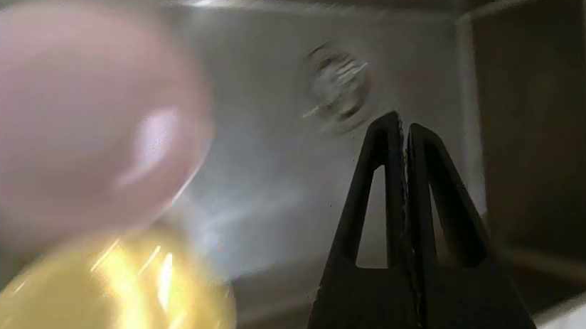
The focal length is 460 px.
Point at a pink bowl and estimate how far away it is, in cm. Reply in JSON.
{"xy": [74, 131], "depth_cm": 26.9}
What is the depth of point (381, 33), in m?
0.660
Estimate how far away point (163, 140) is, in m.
0.287
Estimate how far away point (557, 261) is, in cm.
64.3
